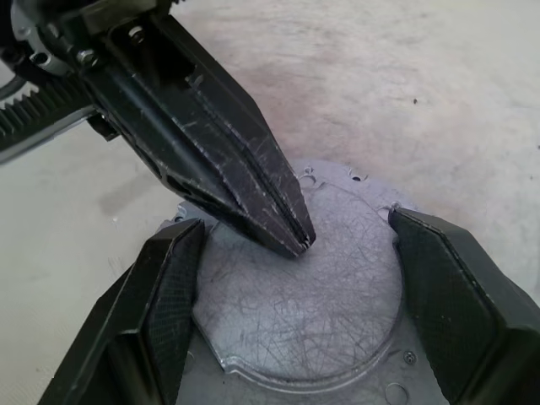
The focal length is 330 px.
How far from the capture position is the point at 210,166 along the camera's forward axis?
8.3 centimetres

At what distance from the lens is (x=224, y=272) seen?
91 millimetres

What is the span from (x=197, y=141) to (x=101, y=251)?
0.280 ft

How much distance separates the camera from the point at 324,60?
207 millimetres

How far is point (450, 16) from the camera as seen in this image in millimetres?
230

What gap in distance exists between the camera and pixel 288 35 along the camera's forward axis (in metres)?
0.221

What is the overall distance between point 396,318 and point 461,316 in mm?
21

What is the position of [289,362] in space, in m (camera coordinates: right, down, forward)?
(0.006, 0.037, 0.077)

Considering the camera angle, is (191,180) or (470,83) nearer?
(191,180)

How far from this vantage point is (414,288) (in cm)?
8.3

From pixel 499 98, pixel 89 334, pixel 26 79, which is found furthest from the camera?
pixel 499 98

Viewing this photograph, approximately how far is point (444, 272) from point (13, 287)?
15.4cm

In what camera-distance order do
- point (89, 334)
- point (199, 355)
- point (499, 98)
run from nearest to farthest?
point (89, 334)
point (199, 355)
point (499, 98)

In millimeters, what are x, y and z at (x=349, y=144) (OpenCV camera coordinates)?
(42, -29, 167)

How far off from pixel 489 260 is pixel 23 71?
0.134 m

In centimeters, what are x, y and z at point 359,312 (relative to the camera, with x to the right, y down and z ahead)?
(2.4, 2.8, 8.4)

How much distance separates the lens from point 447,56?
8.07 inches

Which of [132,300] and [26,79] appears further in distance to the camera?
[26,79]

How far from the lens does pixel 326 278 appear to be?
0.089m

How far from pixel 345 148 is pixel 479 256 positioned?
104mm

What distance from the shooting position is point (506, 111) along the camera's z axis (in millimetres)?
171

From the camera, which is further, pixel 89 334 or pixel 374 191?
pixel 374 191

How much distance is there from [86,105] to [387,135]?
0.135 metres
